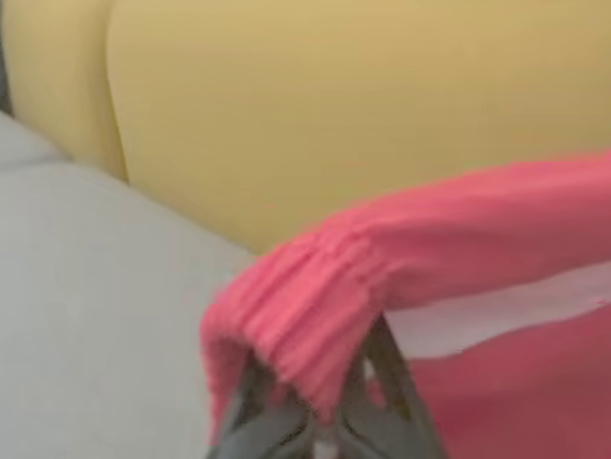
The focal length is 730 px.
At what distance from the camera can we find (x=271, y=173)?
35.65 inches

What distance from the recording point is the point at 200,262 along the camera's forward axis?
84.9cm

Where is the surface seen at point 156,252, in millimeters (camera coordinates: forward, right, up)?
(890, -182, -29)

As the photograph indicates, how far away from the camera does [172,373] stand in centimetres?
60.0

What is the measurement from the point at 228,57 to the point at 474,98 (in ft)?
1.435

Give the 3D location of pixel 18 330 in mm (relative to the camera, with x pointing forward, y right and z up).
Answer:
(690, -272, -97)

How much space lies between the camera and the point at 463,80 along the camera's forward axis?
0.594m

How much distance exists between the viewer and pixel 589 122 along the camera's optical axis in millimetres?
502

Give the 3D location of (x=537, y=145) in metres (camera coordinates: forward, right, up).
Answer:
(0.539, 0.174, 0.062)

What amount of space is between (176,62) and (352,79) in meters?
0.443

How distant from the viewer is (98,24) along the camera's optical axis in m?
1.402

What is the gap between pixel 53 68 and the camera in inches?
62.79

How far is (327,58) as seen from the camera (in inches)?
29.80

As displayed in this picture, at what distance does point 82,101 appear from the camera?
1476 millimetres
